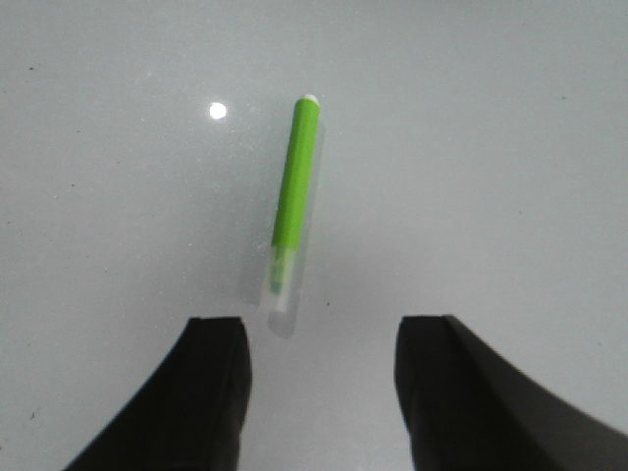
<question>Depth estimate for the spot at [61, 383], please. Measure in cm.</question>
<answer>26.5</answer>
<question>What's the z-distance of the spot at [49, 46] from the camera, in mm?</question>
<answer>328</answer>
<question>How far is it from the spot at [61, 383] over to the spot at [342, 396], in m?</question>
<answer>0.153</answer>
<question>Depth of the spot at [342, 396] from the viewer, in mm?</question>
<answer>260</answer>
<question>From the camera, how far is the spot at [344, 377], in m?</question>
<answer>0.263</answer>
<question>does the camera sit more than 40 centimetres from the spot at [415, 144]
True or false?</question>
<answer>False.</answer>
